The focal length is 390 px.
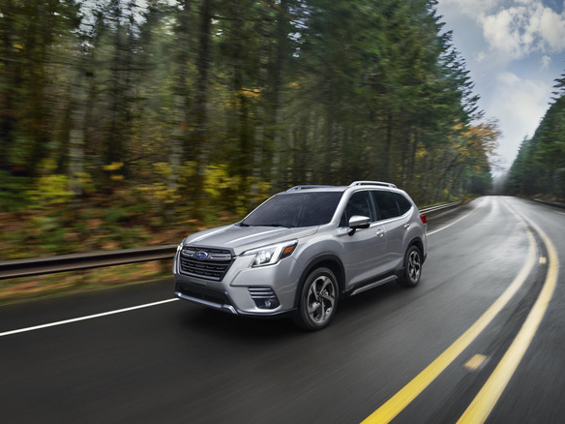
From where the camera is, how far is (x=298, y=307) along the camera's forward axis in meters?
4.54

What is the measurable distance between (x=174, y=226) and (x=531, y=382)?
935 cm

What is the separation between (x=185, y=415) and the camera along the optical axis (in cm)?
291

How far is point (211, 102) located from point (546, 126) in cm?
6497

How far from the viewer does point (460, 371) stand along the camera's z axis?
12.4ft

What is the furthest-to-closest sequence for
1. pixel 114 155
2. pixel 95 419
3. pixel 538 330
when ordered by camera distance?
pixel 114 155 > pixel 538 330 > pixel 95 419

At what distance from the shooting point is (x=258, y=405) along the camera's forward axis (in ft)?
10.2

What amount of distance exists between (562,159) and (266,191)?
178 feet

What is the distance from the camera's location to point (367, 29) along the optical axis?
16.9m

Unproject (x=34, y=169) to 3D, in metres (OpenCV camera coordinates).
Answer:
(-6.74, -1.14, 10.14)

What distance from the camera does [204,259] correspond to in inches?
178

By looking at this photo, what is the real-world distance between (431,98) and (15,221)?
27.0 m

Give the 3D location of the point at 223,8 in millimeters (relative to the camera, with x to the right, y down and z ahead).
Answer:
(-1793, -6179, 11824)

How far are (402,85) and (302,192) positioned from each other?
2063 cm

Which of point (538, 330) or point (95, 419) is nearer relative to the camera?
point (95, 419)

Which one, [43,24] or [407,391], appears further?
[43,24]

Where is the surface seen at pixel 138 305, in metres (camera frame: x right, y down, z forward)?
(-2.19, 1.42, 5.80)

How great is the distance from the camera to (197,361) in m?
3.88

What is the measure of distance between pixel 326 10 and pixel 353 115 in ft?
16.3

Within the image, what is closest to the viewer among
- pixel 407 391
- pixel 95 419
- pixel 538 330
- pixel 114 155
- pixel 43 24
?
pixel 95 419

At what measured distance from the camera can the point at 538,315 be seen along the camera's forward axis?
5.54 m

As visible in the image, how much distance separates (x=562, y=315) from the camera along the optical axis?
5.56 m

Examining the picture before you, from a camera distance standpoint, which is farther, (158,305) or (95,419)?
(158,305)
